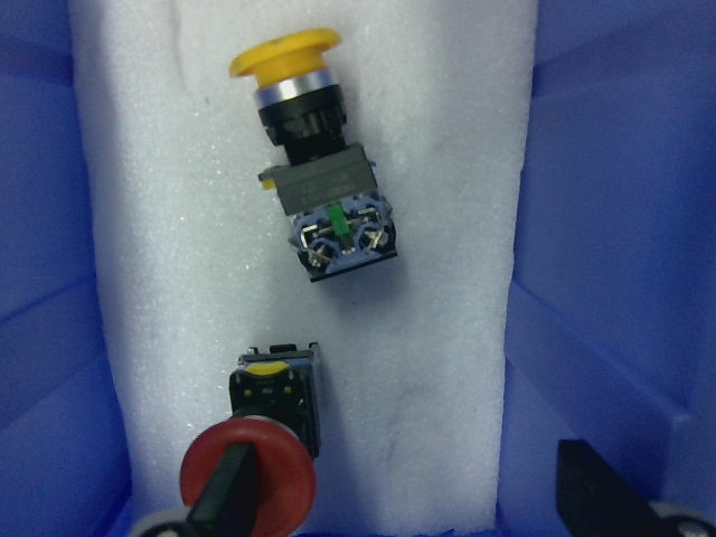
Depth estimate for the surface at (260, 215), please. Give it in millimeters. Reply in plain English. I'd estimate 205 mm.
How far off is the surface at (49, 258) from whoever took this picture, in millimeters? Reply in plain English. Around 181 mm.
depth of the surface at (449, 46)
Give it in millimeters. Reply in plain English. Looks like 194 mm.
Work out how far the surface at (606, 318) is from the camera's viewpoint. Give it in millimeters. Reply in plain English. Approximately 143 mm.
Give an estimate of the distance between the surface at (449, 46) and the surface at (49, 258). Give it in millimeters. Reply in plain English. Straight line: 163 mm.
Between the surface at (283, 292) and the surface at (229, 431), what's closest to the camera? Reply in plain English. The surface at (229, 431).
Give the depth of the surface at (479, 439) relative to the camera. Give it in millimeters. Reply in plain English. It's roughly 230 mm from the lens.
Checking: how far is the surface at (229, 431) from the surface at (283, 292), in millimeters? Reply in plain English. My estimate is 76 mm.
